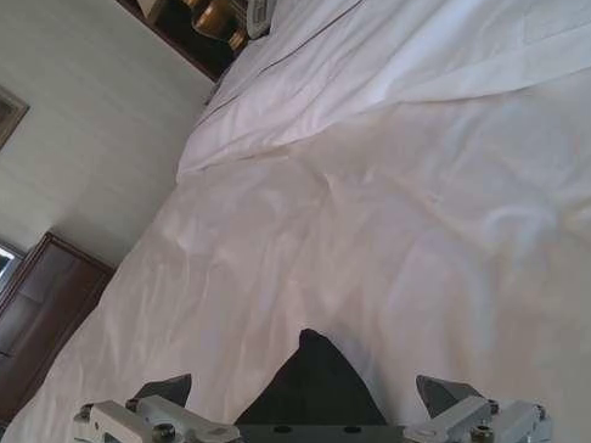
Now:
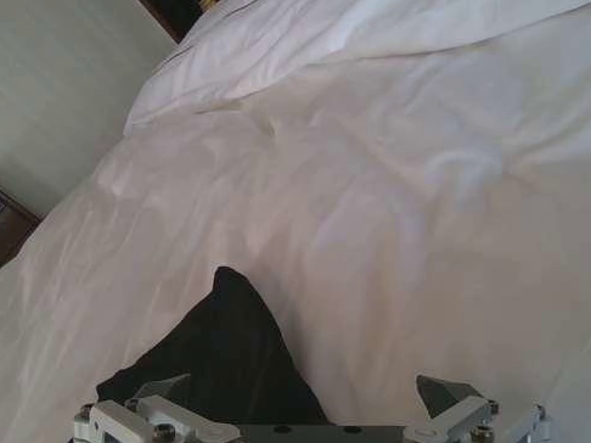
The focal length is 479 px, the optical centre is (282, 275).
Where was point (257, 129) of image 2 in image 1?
[311, 180]
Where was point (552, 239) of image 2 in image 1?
out of view
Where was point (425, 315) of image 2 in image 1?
[503, 376]
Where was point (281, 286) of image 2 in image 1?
[362, 344]
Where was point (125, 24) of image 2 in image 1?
[161, 70]
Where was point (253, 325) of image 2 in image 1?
[343, 386]
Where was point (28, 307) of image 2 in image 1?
[121, 363]
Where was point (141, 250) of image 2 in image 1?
[220, 306]
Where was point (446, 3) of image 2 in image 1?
[480, 59]
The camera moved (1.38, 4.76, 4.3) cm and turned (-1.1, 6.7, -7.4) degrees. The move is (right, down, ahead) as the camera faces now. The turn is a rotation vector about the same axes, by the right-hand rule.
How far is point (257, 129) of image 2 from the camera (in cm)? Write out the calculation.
Same point in image 1: (311, 180)
Lens distortion: small
With the camera's turn undone = (311, 180) rotated by (1.1, -6.7, 7.4) degrees = (268, 172)
Parallax in y = 172 - 129 = 43 px
Pixels from centre = 172 - 275 = -103 px
Depth = (focal length · move down - pixels from centre · move ahead) / parallax = (479 · 4.76 - (-103) · 4.3) / 43 = (2280.04 - (-442.9)) / 43 = 2722.94 / 43 = 63.3 cm
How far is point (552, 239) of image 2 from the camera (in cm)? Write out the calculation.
Same point in image 1: out of view, so can't triangulate
Depth by eye ≈ 23.6 cm
